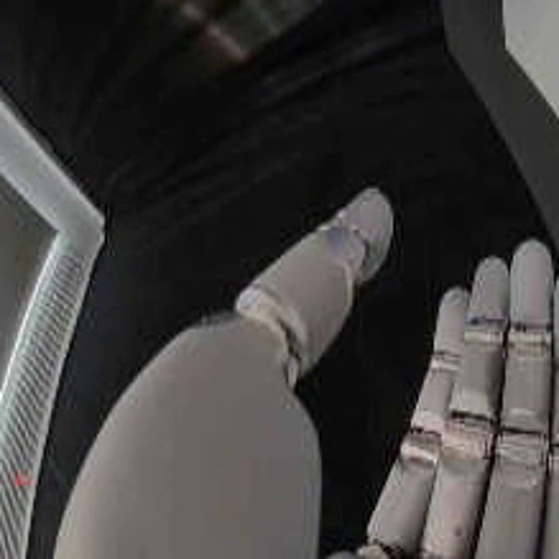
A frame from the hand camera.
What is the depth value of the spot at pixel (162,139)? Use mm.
About 1640 mm from the camera.
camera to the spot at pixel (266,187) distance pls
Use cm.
Around 112.2 cm.
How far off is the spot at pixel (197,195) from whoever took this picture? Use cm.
About 134.1 cm.
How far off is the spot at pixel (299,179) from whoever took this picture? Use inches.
About 41.5 in.
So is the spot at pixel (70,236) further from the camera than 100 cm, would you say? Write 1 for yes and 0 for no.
1
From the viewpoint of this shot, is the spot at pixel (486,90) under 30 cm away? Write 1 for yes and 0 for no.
0
